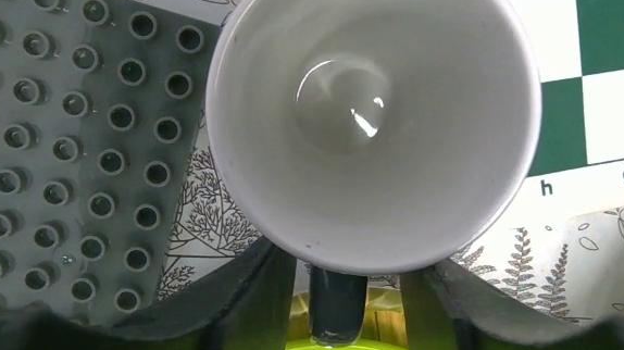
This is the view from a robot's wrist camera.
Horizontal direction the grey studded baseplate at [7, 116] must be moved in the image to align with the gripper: right.
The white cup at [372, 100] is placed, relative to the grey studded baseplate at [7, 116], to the right in this shot.
